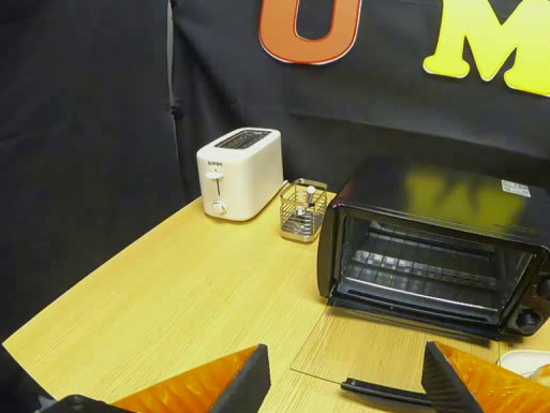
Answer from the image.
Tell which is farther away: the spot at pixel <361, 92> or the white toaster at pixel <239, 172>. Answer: the spot at pixel <361, 92>
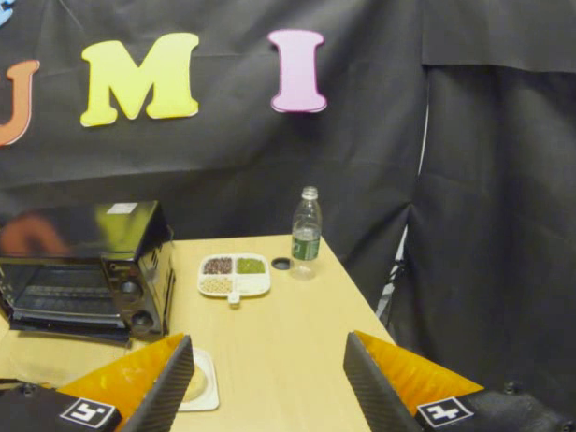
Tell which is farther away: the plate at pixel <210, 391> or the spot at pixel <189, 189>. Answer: the spot at pixel <189, 189>
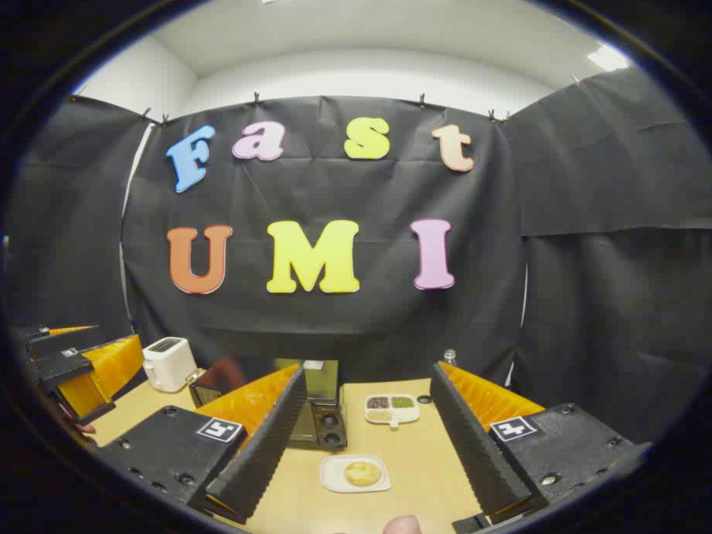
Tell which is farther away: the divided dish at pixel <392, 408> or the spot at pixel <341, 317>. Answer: the spot at pixel <341, 317>
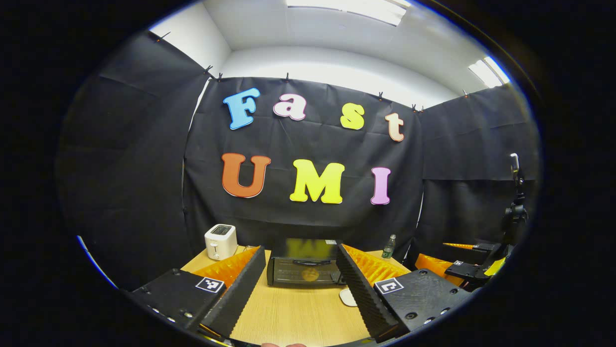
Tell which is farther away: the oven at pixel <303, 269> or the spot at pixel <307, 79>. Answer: the spot at pixel <307, 79>
